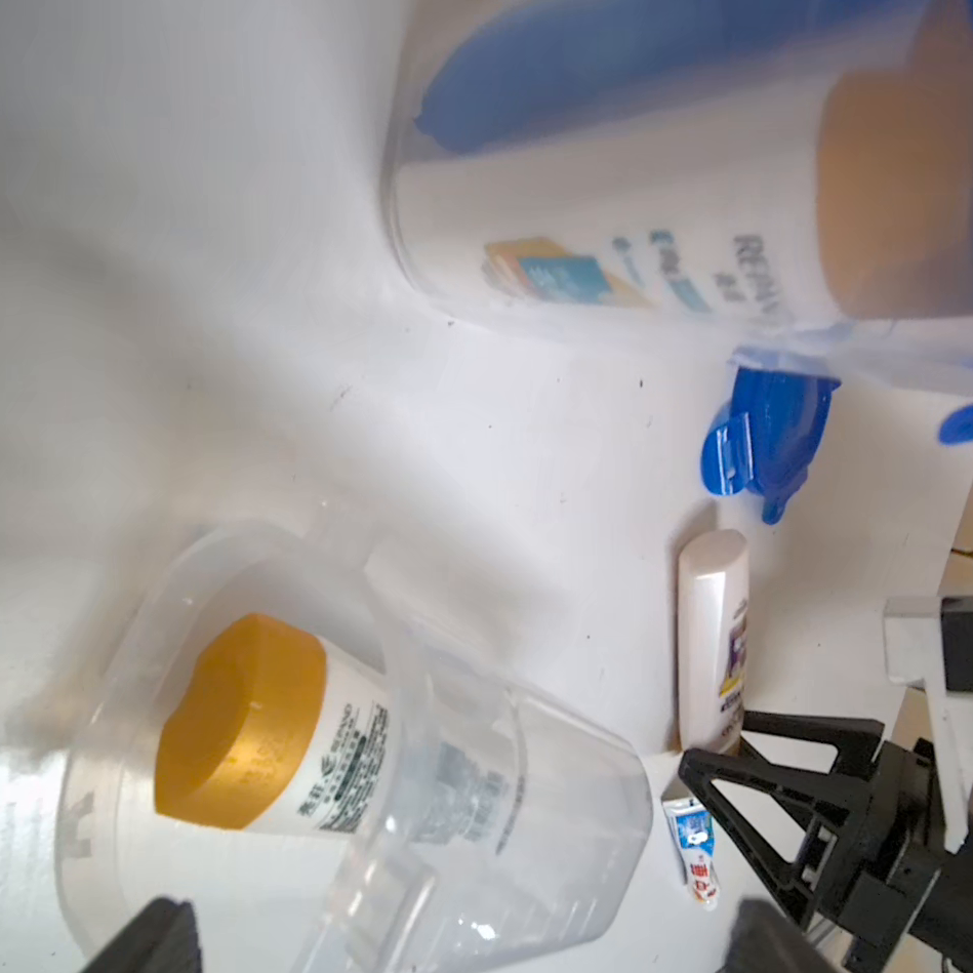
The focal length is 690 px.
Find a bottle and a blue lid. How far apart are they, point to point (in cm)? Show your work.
Bottle: at (715, 554), depth ≈ 30.2 cm
Blue lid: at (763, 442), depth ≈ 31.6 cm
Gap across the image ≈ 5.5 cm
Depth gap = 31.6 − 30.2 = 1.4 cm
Total distance = √(gap across the image² + depth gap²) = √(5.5² + 1.4²) = 5.7 cm
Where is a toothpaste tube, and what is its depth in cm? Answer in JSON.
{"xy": [687, 814], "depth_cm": 36.7}
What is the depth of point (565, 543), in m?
0.241
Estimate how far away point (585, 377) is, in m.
0.226
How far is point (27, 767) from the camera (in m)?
0.139
